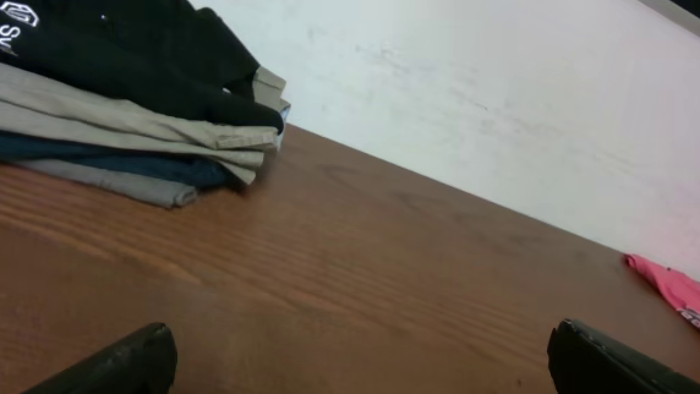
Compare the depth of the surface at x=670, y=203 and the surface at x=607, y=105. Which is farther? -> The surface at x=670, y=203 is more distant.
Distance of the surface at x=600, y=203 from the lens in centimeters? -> About 69.4 cm.
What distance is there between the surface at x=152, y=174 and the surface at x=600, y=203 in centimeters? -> Just about 71.2 cm.
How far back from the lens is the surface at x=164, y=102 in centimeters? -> Its depth is about 33.0 cm.
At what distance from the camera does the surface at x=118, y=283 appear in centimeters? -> Its depth is about 27.7 cm.
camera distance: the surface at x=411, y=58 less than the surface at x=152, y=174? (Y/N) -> N
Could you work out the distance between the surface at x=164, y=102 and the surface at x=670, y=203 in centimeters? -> Looks like 82.9 cm.
